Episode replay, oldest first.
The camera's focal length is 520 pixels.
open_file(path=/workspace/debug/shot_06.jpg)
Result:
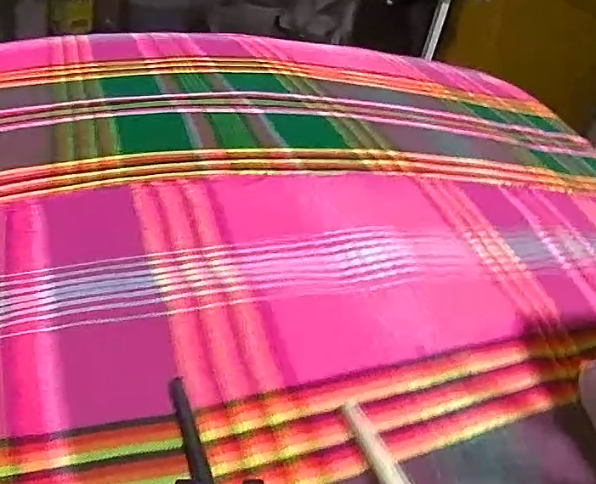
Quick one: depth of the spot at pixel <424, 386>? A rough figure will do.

16 cm.

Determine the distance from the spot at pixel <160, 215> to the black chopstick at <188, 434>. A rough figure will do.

9 cm.

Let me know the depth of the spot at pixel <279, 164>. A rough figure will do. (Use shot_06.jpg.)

24 cm.

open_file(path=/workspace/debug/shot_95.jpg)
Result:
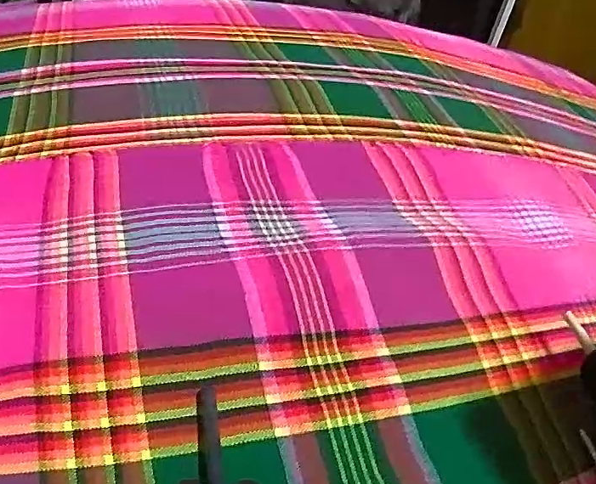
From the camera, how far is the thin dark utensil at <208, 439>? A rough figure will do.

12 cm.

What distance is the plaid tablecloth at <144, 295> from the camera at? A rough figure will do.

16 cm.

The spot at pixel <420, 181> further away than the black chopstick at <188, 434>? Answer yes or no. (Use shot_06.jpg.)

Yes.

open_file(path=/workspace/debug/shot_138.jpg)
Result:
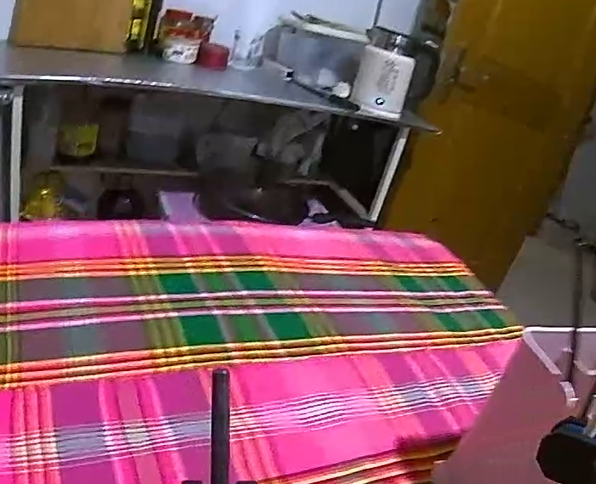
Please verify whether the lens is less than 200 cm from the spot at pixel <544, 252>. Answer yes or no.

No.

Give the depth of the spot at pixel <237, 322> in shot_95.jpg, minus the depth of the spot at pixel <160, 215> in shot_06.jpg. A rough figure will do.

-4 cm.

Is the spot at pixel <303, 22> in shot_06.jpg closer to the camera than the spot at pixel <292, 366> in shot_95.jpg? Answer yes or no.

No.

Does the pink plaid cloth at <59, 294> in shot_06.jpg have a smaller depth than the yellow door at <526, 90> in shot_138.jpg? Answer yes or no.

Yes.

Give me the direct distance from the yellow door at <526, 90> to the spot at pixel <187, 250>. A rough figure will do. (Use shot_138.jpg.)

159 cm.

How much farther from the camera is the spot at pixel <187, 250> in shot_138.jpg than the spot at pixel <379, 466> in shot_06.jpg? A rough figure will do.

41 cm.

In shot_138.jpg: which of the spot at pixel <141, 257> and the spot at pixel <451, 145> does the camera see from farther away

The spot at pixel <451, 145>.

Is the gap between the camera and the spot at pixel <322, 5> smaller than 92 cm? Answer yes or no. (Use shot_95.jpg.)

No.

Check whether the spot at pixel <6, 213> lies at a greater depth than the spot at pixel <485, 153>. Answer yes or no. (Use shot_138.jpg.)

No.

